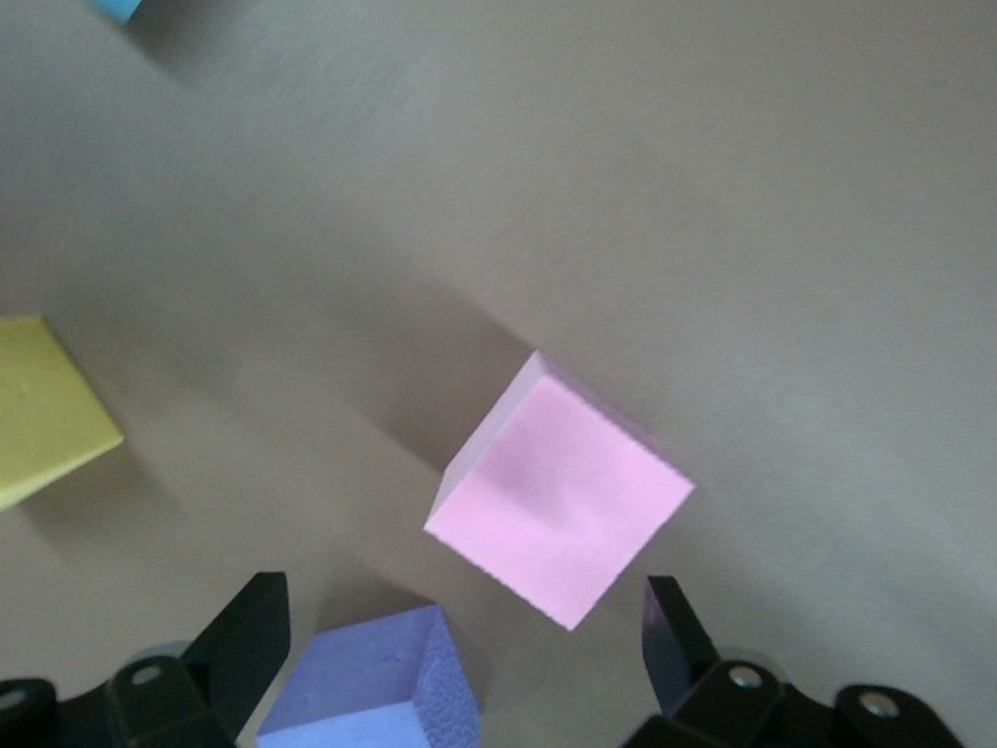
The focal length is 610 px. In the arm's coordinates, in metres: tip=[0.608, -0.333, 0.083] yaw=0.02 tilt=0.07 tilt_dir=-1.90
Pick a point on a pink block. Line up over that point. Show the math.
Pink block: pixel (552, 497)
Spot straight below the gripper: (473, 560)
Error right in the picture: about 0.025 m
Error up in the picture: about 0.020 m
Picture right, in the arm's axes = (cos(yaw), sin(yaw)) = (cos(0.02), sin(0.02)) = (1.000, 0.020)
Picture up, in the arm's axes = (-sin(yaw), cos(yaw)) = (-0.020, 1.000)
Move = error right * picture right + error up * picture up = 0.025 * (1.000, 0.020) + 0.020 * (-0.020, 1.000) = (0.025, 0.021) m
Target = tip + move = (0.608, -0.333) + (0.025, 0.021) = (0.633, -0.312) m
Length of the move = sqrt(0.025^2 + 0.021^2) = 0.033 m
Lined up already (within 0.02 m)? 0.033 >= 0.02, so no
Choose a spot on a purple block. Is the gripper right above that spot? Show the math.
Purple block: pixel (382, 681)
Spot straight below the gripper: (473, 560)
Error right in the picture: about -0.036 m
Error up in the picture: about -0.056 m
Picture right, in the arm's axes = (cos(yaw), sin(yaw)) = (cos(0.02), sin(0.02)) = (1.000, 0.020)
Picture up, in the arm's axes = (-sin(yaw), cos(yaw)) = (-0.020, 1.000)
Move = error right * picture right + error up * picture up = -0.036 * (1.000, 0.020) + (-0.056) * (-0.020, 1.000) = (-0.035, -0.057) m
Target = tip + move = (0.608, -0.333) + (-0.035, -0.057) = (0.573, -0.390) m
Length of the move = sqrt((-0.035)^2 + (-0.057)^2) = 0.067 m
Lined up (within 0.02 m)? 0.067 >= 0.02, so no
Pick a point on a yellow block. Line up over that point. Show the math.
Yellow block: pixel (56, 427)
Spot straight below the gripper: (473, 560)
Error right in the picture: about -0.159 m
Error up in the picture: about 0.036 m
Picture right, in the arm's axes = (cos(yaw), sin(yaw)) = (cos(0.02), sin(0.02)) = (1.000, 0.020)
Picture up, in the arm's axes = (-sin(yaw), cos(yaw)) = (-0.020, 1.000)
Move = error right * picture right + error up * picture up = -0.159 * (1.000, 0.020) + 0.036 * (-0.020, 1.000) = (-0.160, 0.033) m
Target = tip + move = (0.608, -0.333) + (-0.160, 0.033) = (0.448, -0.300) m
Length of the move = sqrt((-0.160)^2 + 0.033^2) = 0.163 m
Lined up already (within 0.02 m)? 0.163 >= 0.02, so no
